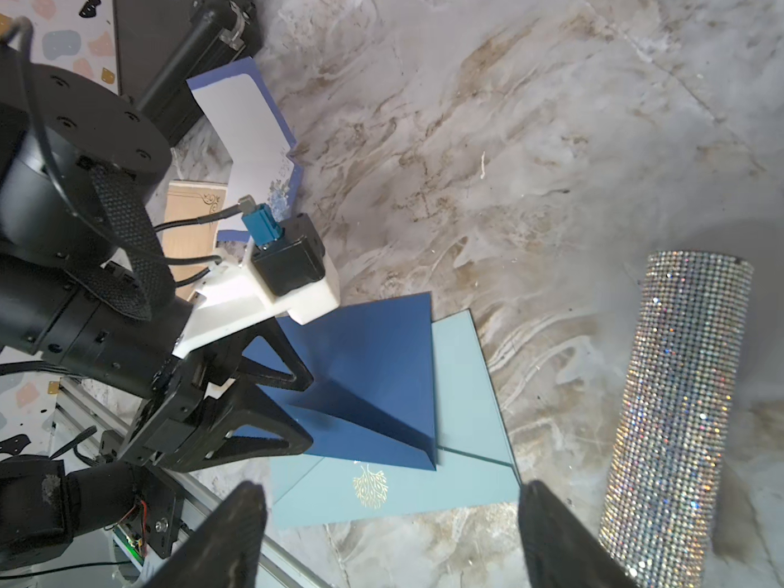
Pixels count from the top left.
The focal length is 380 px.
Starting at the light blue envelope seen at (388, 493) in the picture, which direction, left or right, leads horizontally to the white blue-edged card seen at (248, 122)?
left
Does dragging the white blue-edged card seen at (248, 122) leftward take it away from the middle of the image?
yes
